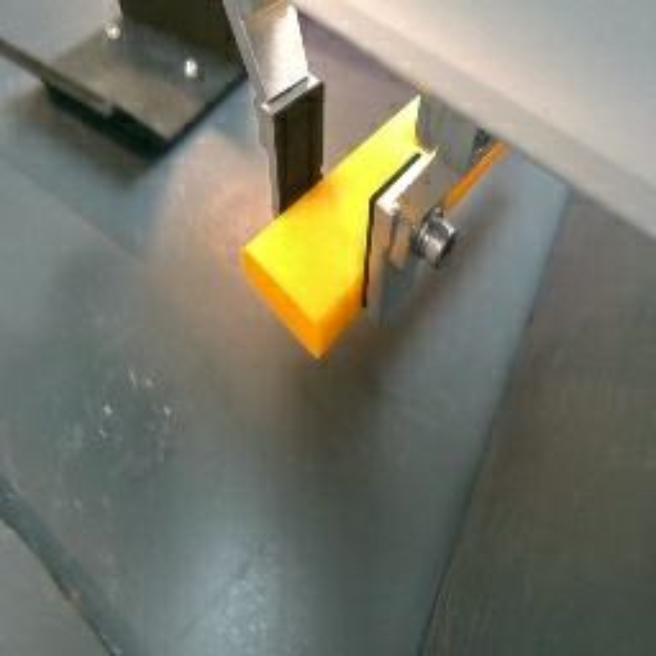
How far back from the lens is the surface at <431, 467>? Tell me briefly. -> Around 14.9 cm.
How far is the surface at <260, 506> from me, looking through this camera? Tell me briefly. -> Roughly 14.3 cm from the viewpoint.
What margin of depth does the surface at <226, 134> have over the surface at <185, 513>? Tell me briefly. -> Just about 10.4 cm.
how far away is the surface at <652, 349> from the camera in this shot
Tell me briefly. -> 12.1 cm or so.
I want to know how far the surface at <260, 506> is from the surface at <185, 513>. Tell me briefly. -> Estimated: 2.6 cm.
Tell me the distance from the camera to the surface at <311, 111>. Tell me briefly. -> 14.4 cm or so.
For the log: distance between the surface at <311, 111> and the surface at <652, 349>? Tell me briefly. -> About 12.5 cm, straight-line.
